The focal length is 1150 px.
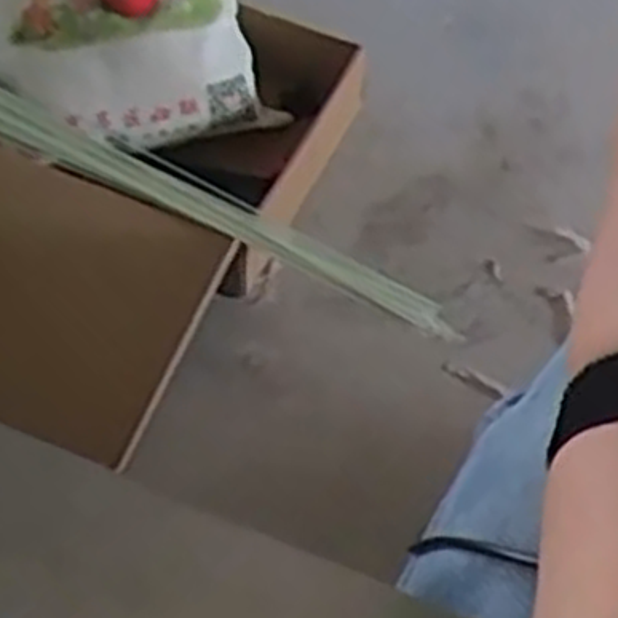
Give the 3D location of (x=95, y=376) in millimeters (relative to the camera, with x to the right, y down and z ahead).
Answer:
(-191, 60, 1046)

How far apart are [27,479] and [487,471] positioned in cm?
14.2

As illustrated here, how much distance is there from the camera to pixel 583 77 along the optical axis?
110.8 centimetres

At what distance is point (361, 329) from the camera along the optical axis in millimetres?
956

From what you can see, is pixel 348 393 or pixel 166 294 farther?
pixel 166 294

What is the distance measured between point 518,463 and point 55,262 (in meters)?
0.673

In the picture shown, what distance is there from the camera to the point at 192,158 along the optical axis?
100.8 cm

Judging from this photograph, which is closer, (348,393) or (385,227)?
(348,393)

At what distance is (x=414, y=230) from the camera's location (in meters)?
1.030

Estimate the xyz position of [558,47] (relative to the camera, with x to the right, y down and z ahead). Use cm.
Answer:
(25.5, -26.8, 116.1)

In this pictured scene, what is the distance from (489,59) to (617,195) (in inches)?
36.11

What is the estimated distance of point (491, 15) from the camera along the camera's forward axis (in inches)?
48.72

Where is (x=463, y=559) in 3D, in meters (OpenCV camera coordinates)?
(0.051, 0.082, 0.377)

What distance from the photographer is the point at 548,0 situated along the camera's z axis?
4.108 ft

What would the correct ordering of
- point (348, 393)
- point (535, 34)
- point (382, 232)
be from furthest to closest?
point (535, 34), point (382, 232), point (348, 393)

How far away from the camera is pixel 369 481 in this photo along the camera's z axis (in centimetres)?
85.5

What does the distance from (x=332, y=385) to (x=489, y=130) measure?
0.334m

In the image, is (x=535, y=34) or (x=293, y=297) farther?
(x=535, y=34)

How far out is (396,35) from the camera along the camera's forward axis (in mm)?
1174

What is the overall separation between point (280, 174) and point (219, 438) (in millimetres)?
236

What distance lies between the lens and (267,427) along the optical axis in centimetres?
88.8

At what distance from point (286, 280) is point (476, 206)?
0.204 m

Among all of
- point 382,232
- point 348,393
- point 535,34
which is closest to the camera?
point 348,393
